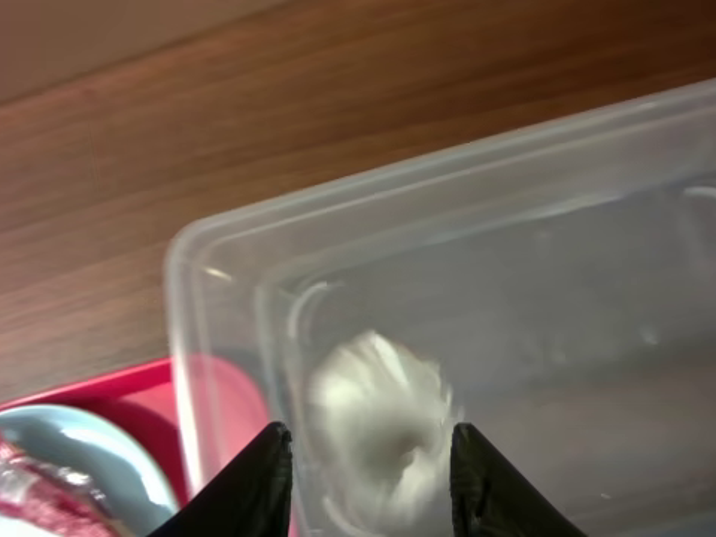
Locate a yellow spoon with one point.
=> Not found
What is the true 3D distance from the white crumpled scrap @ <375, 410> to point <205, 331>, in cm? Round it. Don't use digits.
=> Twelve centimetres
